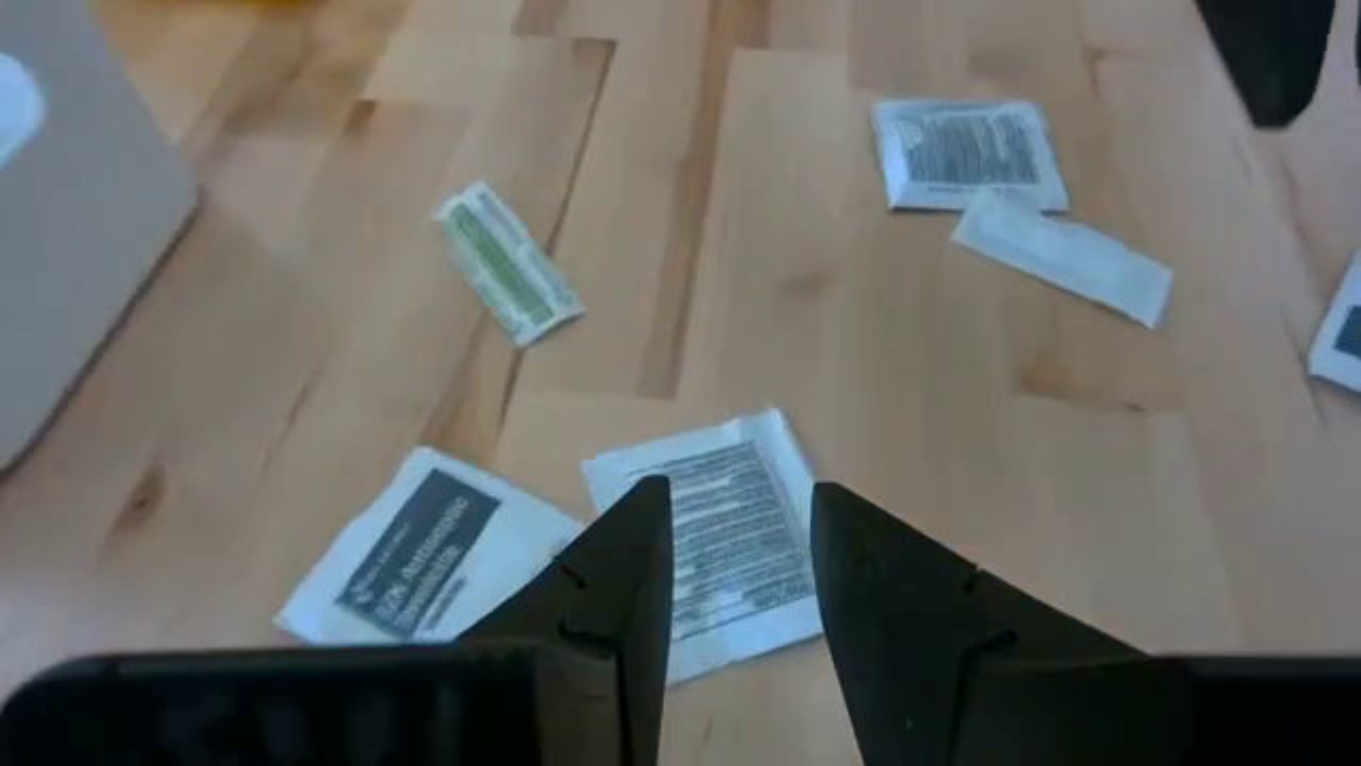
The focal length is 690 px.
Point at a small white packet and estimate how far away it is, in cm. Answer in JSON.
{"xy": [962, 147], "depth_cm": 22.7}
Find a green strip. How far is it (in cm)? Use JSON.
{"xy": [502, 267], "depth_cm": 20.3}
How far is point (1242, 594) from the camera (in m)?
0.15
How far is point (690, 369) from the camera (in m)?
0.18
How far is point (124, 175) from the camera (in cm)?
18.8
